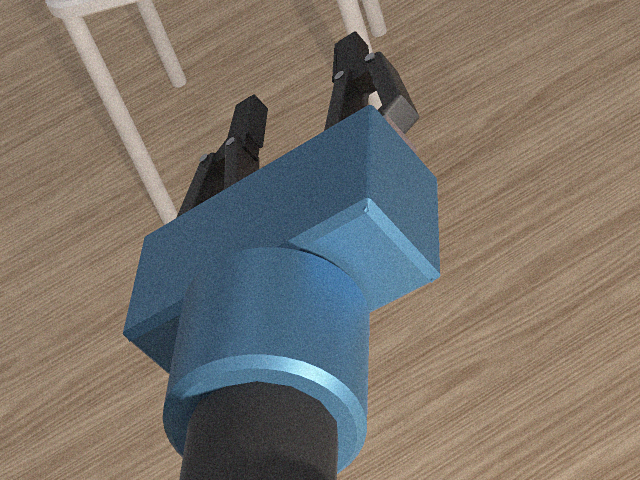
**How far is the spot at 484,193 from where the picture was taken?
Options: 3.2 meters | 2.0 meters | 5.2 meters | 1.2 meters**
2.0 meters

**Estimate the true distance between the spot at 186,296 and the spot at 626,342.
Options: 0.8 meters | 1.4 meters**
1.4 meters

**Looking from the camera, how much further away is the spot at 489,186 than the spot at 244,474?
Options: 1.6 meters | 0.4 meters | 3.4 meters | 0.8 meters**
1.6 meters

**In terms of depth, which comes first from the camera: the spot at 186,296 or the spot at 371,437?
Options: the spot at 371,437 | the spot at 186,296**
the spot at 186,296

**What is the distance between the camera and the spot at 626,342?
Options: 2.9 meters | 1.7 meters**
1.7 meters

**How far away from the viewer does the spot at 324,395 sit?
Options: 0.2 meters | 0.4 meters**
0.4 meters

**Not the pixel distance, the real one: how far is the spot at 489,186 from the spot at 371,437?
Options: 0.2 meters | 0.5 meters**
0.5 meters

